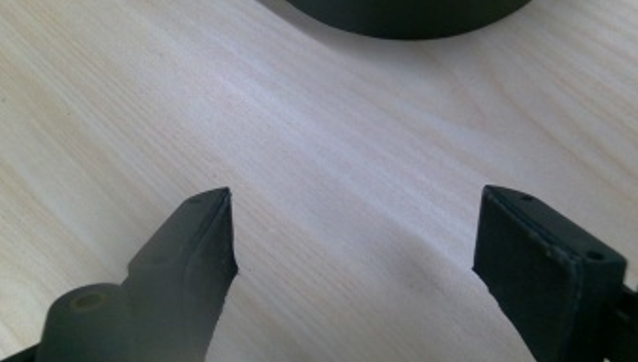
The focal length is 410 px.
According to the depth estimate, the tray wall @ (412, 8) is 5.6 inches from the camera.
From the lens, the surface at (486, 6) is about 5.8 inches away.
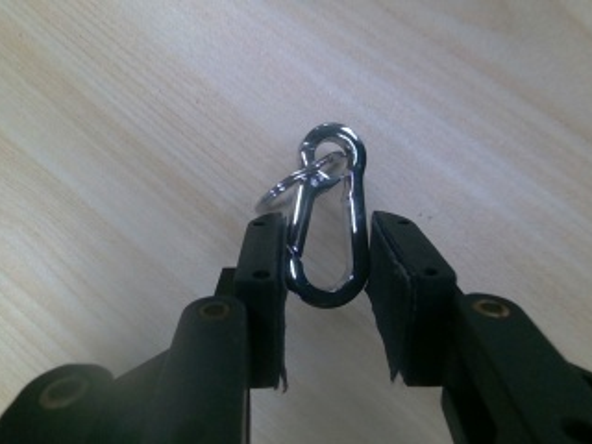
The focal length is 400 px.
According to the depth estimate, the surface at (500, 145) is 5.0 inches from the camera.
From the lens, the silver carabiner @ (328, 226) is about 4.6 inches away.
